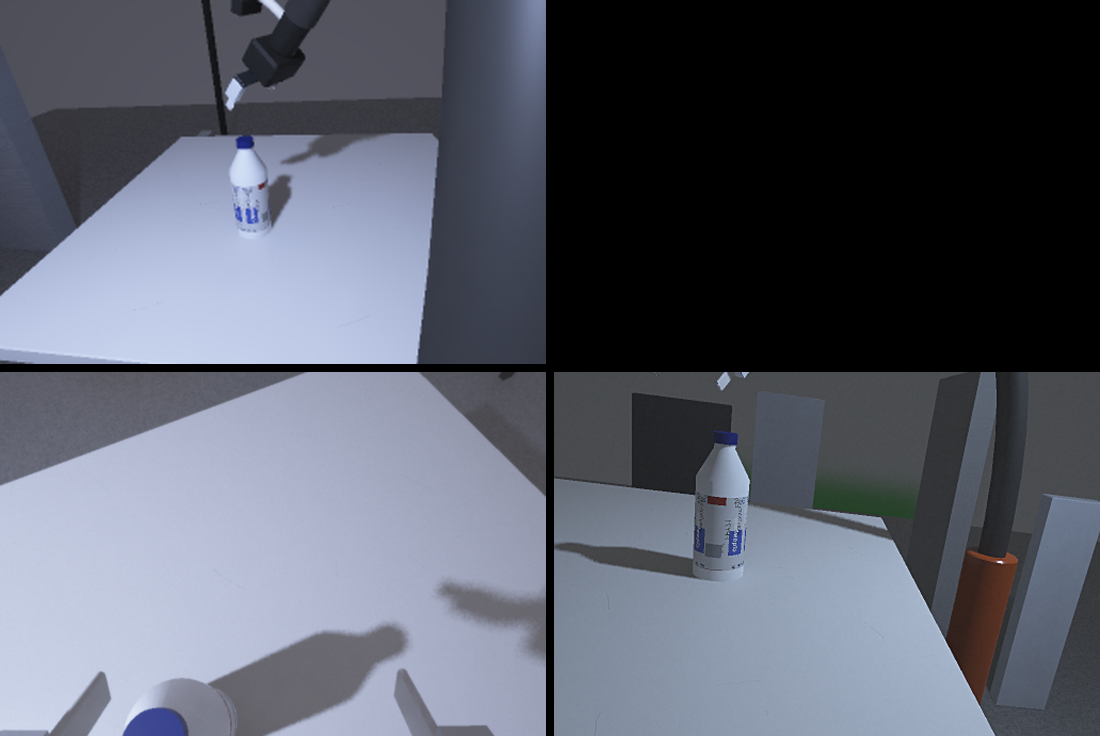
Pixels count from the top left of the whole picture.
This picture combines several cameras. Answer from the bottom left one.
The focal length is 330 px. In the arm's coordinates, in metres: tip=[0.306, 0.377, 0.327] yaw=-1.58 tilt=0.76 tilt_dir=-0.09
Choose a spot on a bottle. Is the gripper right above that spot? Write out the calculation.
Bottle: at (169, 734)
Where the gripper would land if lowered vertically: (252, 697)
Gap right in the image ~ -0.040 m
Gap up in the image ~ -0.020 m
Image right, in the arm's axes = (cos(yaw), sin(yaw)) = (cos(-1.58), sin(-1.58)) = (-0.009, -1.000)
Image up, in the arm's axes = (-sin(yaw), cos(yaw)) = (1.000, -0.009)
Move = gap right * image right + gap up * image up = -0.040 * (-0.009, -1.000) + (-0.020) * (1.000, -0.009) = (-0.020, 0.040) m
Target = tip + move = (0.306, 0.377) + (-0.020, 0.040) = (0.286, 0.417) m
Length of the move = sqrt((-0.020)**2 + 0.040**2) = 0.045 m
Lined up (within 0.02 m)? 0.045 >= 0.02, so no
